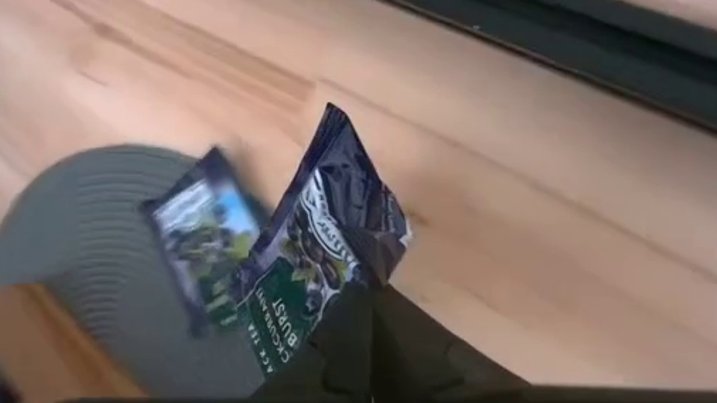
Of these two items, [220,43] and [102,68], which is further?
[102,68]

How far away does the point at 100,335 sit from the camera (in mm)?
255

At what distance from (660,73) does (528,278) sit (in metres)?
0.070

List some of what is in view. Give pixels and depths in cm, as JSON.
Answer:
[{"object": "dark sachet", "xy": [327, 243], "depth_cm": 12.1}]

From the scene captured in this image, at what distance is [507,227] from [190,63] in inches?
6.45

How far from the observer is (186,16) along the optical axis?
221 millimetres

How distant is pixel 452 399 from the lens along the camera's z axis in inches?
2.25

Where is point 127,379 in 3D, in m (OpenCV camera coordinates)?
(-0.129, 0.099, 0.242)

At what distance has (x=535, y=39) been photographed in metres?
0.146

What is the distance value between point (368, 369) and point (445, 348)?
14mm

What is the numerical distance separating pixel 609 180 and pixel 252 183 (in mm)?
138

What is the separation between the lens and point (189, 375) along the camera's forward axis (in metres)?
0.225

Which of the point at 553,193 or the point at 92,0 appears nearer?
the point at 553,193

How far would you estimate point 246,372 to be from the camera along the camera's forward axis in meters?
0.208

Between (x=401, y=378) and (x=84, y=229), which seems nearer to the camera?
(x=401, y=378)

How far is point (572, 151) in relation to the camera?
151 millimetres

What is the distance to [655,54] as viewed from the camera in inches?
5.16

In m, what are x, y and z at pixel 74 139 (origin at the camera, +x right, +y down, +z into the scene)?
(-0.169, -0.037, 0.262)
